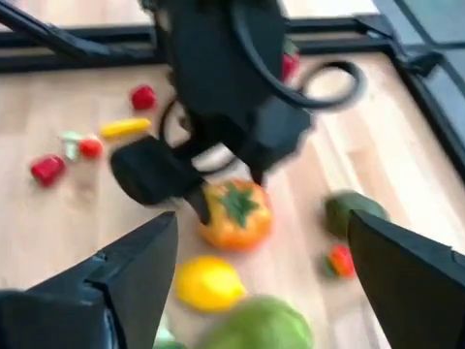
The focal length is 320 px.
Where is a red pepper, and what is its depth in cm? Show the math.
Position in the image: (47, 169)
Edge pixels: (36, 179), (58, 157)
Apparent size = sqrt((58 - 36)^2 + (179 - 157)^2) = 31 px
Physical size: about 3.4 cm
Distance from the camera = focal length * physical size / apparent size = 320 * 3.4 / 31 = 35.1 cm
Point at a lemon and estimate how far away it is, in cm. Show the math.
Position in the image: (211, 290)
Edge pixels: (210, 256), (210, 311)
Apparent size = 311 - 256 = 55 px
Physical size: about 5.0 cm
Distance from the camera = focal length * physical size / apparent size = 320 * 5.0 / 55 = 29.1 cm
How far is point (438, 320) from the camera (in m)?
0.066
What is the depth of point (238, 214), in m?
0.320
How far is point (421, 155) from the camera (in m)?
0.445
